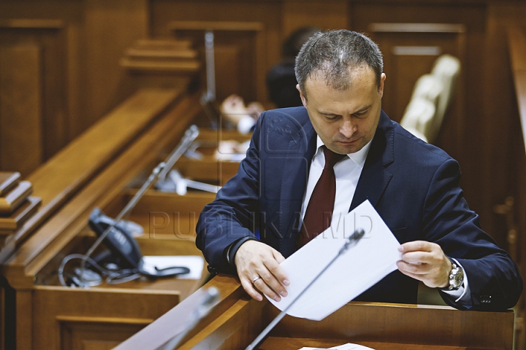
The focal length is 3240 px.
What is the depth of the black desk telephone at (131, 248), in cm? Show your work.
Opposite edges: (92, 211), (187, 274)
True size parallel to the image plane ≈ 22.9 cm
Apparent size = √((187 - 92)² + (274 - 211)²) = 114 px
Depth = focal length · true size / apparent size = 3240 · 22.9 / 114 = 650.8 cm
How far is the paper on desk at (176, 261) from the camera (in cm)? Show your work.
Opposite edges: (143, 267), (203, 267)
True size parallel to the image plane ≈ 12.2 cm
Apparent size = 203 - 143 = 60 px
Depth = focal length · true size / apparent size = 3240 · 12.2 / 60 = 658.8 cm
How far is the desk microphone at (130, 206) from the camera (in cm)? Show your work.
Opposite edges: (191, 125), (181, 274)
True size parallel to the image plane ≈ 29.8 cm
Apparent size = √((191 - 181)² + (274 - 125)²) = 149 px
Depth = focal length · true size / apparent size = 3240 · 29.8 / 149 = 648.0 cm
